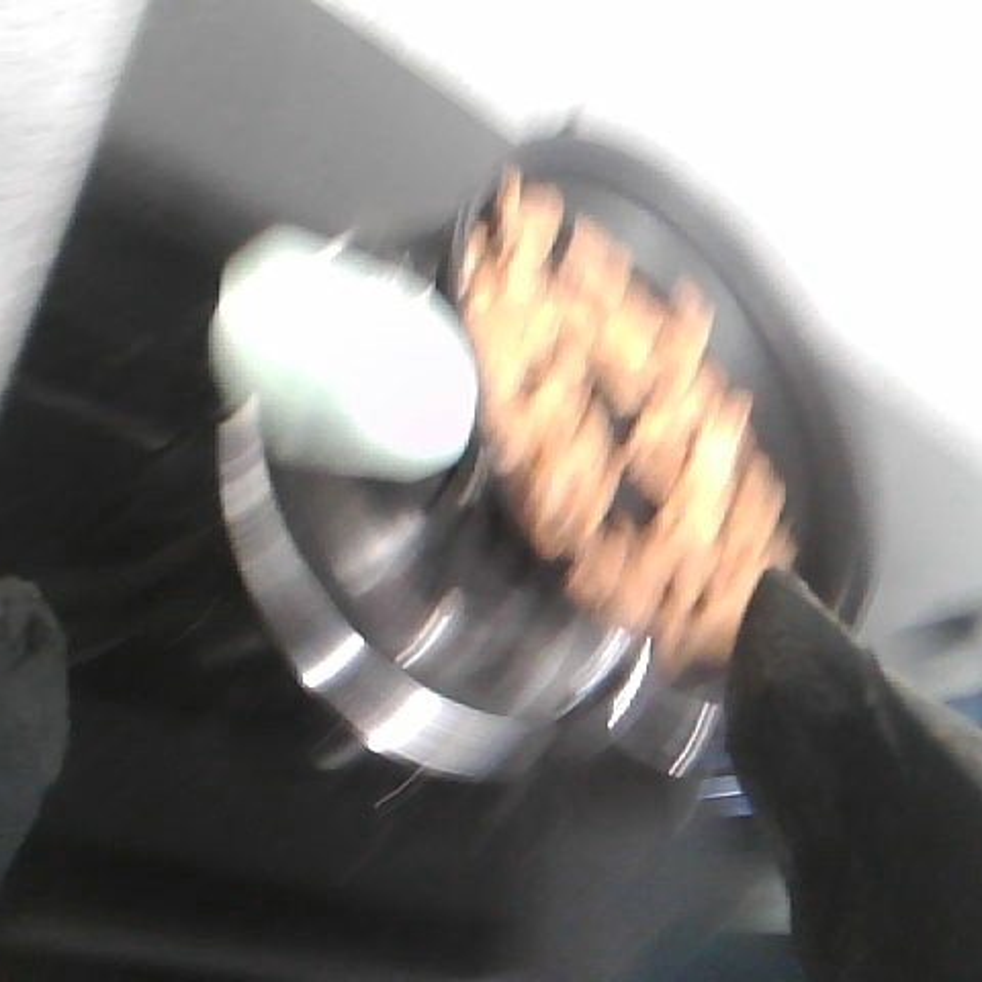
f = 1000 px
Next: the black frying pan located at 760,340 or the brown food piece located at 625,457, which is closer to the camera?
the brown food piece

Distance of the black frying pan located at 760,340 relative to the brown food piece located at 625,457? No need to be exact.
79 mm

